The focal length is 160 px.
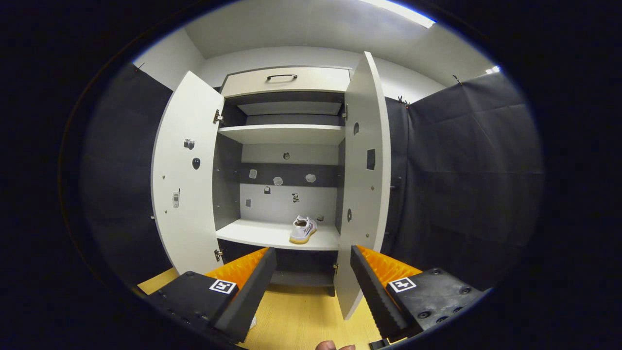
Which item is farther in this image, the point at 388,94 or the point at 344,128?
the point at 388,94

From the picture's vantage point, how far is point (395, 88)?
1103 mm

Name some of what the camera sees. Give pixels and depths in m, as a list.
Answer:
- cabinet [279,239]: 0.539 m

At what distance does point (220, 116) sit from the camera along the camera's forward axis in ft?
1.50

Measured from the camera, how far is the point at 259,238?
1.730 feet

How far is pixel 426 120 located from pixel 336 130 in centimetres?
89.3

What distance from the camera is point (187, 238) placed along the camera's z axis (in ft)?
1.04

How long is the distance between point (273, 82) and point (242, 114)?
0.979 feet

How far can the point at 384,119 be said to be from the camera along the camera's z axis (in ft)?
0.74

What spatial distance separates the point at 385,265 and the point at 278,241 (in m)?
0.49

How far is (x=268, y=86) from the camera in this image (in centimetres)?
46.1

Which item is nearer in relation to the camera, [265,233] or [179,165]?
[179,165]

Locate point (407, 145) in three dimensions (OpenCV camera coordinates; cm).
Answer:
(76.0, -30.5, 105.2)

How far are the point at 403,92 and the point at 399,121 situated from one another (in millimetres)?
452

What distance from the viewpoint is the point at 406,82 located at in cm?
111.3

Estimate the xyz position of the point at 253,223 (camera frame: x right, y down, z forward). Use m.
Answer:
(-0.283, 0.249, 0.697)

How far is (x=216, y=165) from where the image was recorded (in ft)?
1.68

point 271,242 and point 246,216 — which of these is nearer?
point 271,242
